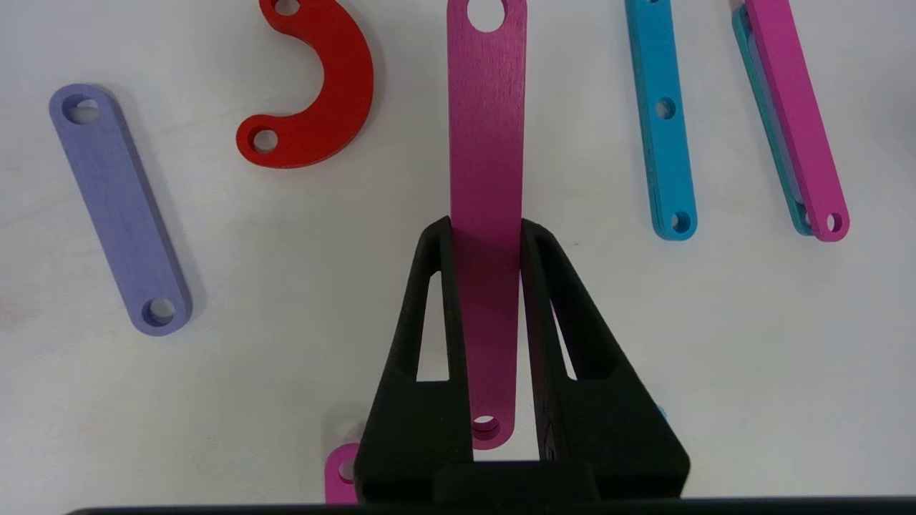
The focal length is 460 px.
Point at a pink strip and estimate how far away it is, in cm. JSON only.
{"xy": [487, 129], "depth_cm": 11.2}
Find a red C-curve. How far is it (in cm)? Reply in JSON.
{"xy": [348, 84], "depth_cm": 17.0}
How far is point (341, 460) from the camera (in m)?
0.17
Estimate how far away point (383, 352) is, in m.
0.18
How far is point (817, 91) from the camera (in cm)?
23.3
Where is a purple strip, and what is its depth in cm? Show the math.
Pixel: (119, 207)
Edges: (74, 84), (172, 332)
Size in the image = √((172 − 74)² + (332 − 84)²) = 267 px
True size ≈ 8.8 cm
Depth = focal length × true size / size in the image = 460 × 8.8 / 267 = 15.2 cm
